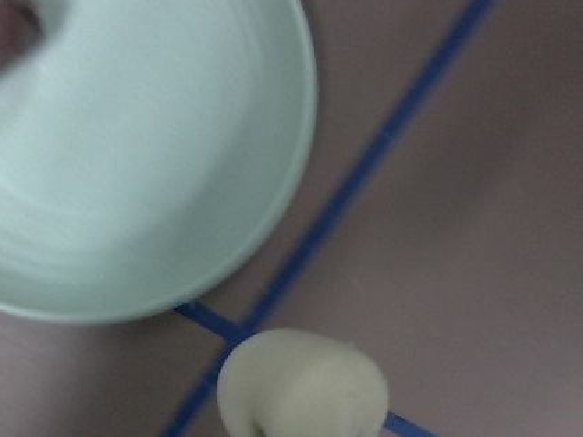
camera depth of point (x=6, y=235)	28.5 centimetres
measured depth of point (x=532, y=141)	31.0 centimetres
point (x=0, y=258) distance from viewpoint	28.1 centimetres
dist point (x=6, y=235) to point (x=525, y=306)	25.4 centimetres
